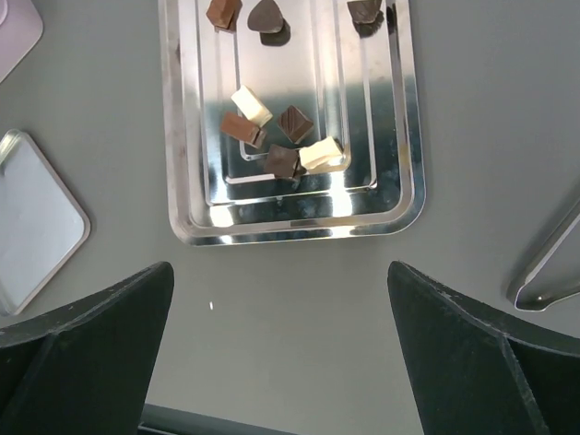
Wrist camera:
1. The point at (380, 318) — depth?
32.7 cm from the camera.
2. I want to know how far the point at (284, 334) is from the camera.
About 35.5 cm.
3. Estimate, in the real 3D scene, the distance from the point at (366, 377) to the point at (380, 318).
It's about 5.7 cm.
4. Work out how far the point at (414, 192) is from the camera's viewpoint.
Approximately 31.3 cm.
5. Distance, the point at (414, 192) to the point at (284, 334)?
About 18.2 cm.
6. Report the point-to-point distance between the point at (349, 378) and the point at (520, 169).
23.6 cm or so.
